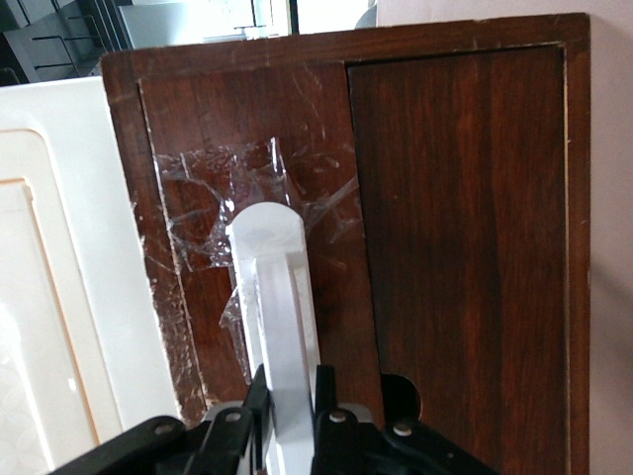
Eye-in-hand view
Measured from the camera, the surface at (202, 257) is 17 centimeters away.
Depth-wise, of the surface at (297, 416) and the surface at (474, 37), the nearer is the surface at (297, 416).
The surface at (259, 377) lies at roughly 14 centimeters from the camera.
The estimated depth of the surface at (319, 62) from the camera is 16 centimeters.
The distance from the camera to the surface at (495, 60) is 17 centimeters.
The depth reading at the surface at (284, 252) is 16 centimeters.
